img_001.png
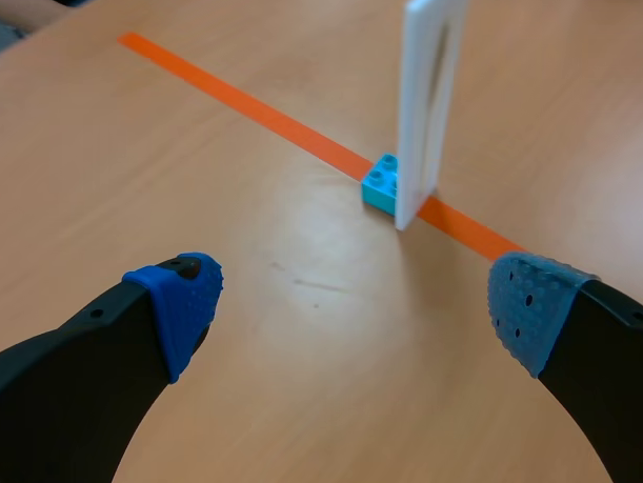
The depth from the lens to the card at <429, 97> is 20.4 cm.
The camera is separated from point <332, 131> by 31.9 cm.
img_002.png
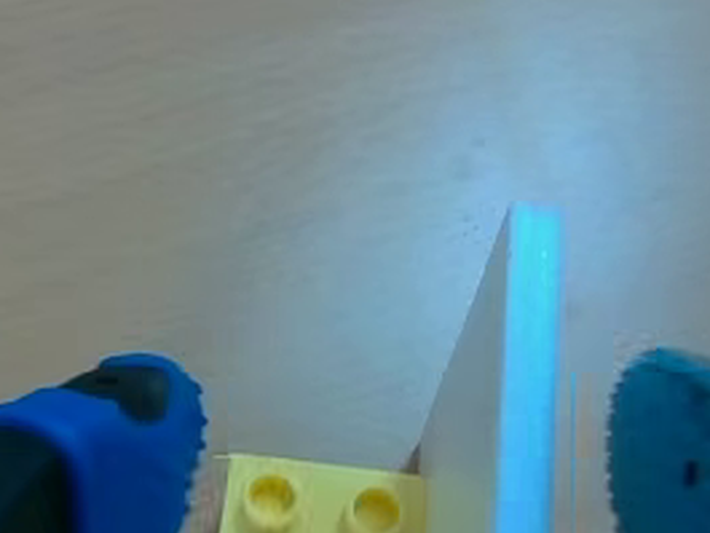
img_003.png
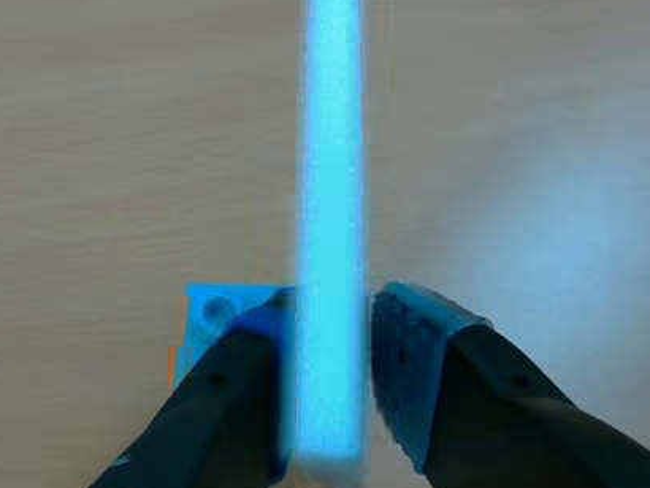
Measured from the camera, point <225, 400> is 10.0 cm away.
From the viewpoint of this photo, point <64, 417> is 15.8 cm away.
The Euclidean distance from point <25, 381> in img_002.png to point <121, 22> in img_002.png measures 7.9 cm.
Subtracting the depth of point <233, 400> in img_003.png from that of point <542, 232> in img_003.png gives 8.2 cm.
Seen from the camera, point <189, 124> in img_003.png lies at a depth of 20.5 cm.
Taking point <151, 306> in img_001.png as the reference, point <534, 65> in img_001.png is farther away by 24.3 cm.
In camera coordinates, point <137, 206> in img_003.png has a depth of 18.9 cm.
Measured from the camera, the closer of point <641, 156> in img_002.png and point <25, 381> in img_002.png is point <25, 381> in img_002.png.
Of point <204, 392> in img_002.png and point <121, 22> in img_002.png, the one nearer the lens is point <204, 392> in img_002.png.
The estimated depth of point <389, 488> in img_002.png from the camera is 16.1 cm.
